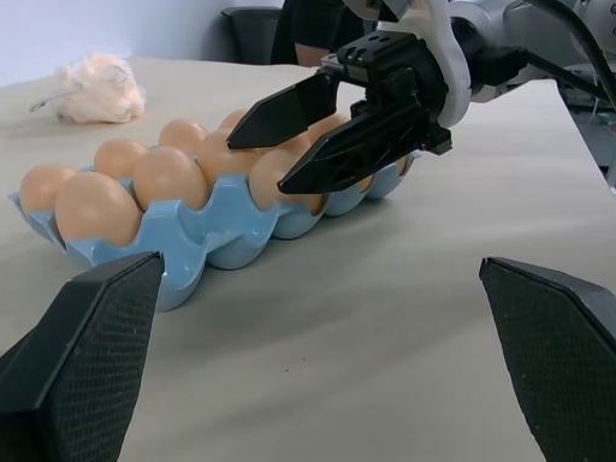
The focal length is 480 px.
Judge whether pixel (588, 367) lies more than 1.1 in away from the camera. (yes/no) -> Yes.
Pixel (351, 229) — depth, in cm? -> About 29.6 cm.
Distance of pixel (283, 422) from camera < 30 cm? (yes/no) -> Yes.
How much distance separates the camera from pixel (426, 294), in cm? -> About 23.4 cm.
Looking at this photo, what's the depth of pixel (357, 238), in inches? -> About 11.2 in.
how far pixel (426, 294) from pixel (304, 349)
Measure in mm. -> About 73 mm.
